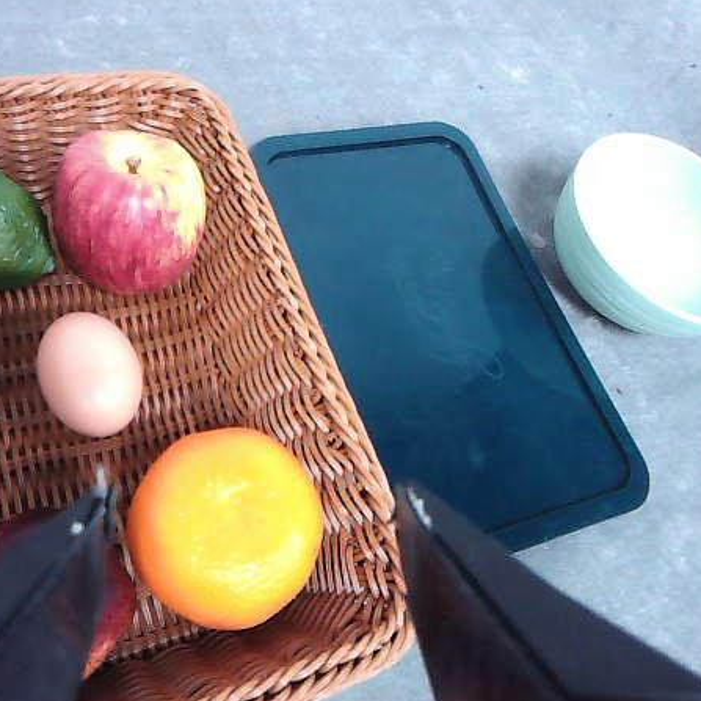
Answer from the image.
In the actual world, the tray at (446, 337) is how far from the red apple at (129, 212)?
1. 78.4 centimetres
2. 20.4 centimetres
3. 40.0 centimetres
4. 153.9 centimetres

2

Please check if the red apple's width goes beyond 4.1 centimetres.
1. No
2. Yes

2

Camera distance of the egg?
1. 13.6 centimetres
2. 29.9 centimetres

2

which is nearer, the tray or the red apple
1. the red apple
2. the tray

1

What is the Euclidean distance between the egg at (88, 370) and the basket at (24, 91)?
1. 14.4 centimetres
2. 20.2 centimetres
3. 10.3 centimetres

1

